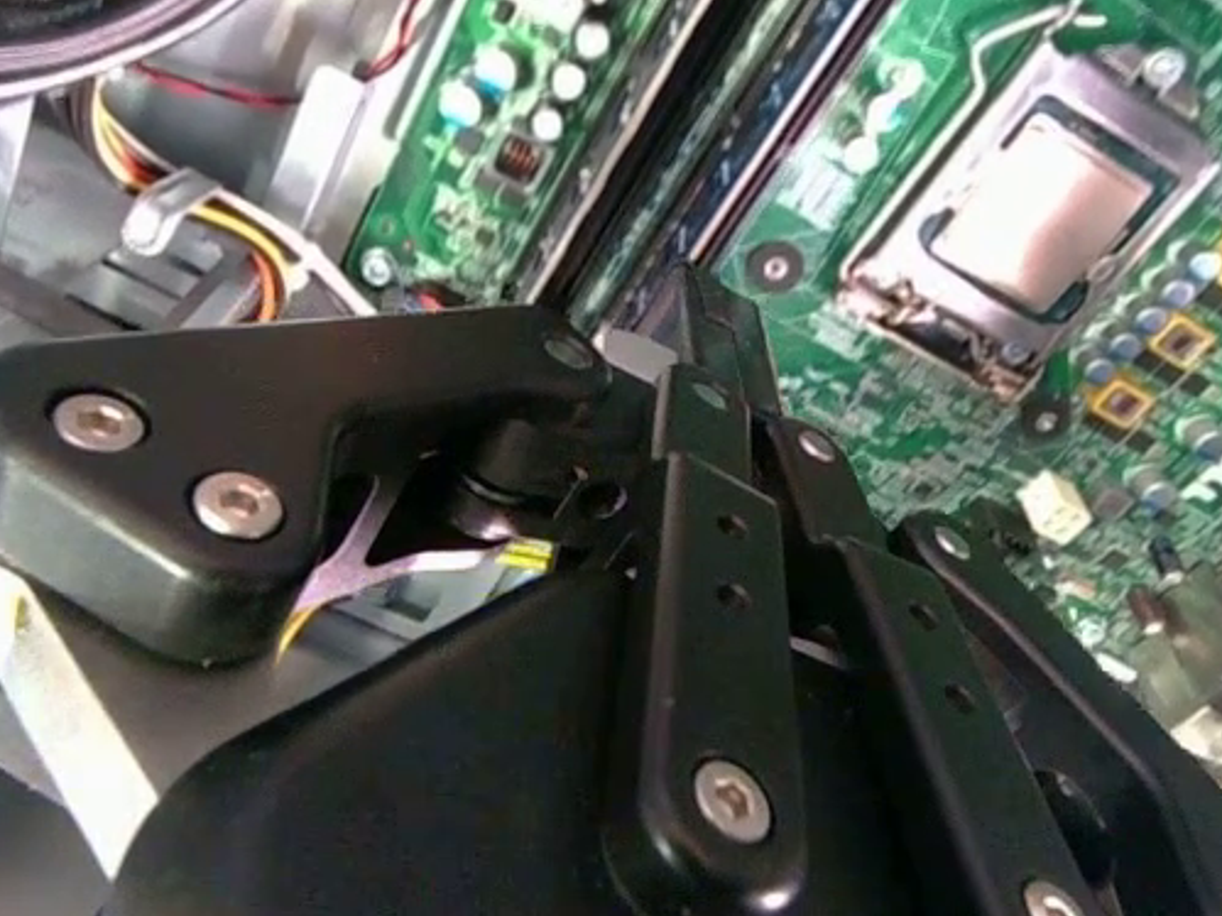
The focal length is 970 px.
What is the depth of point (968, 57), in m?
0.18
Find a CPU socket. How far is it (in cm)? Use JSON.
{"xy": [1005, 243], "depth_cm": 19.6}
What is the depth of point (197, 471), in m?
0.07
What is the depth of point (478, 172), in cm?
19.9
